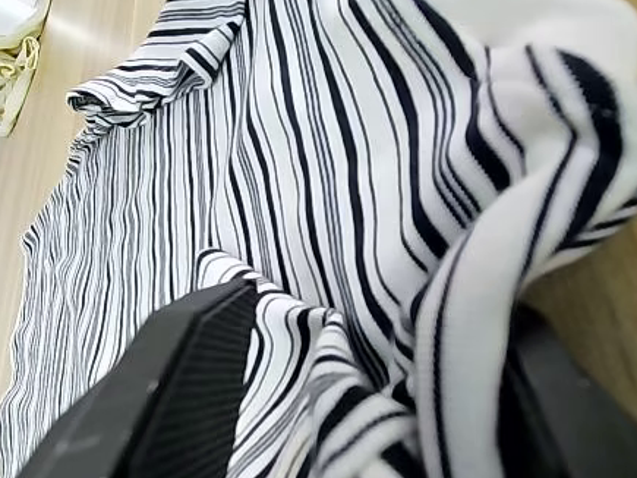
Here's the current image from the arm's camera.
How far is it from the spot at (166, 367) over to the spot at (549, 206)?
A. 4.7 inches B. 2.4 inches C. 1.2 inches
B. 2.4 inches
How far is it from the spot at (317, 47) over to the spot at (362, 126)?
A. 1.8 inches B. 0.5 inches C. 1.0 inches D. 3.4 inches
A. 1.8 inches
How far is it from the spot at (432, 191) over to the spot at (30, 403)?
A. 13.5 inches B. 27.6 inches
A. 13.5 inches
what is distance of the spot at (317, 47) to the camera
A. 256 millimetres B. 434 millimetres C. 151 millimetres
C. 151 millimetres
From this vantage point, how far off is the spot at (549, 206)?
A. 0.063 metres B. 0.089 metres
A. 0.063 metres
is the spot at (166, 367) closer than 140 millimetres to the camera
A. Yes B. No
A. Yes
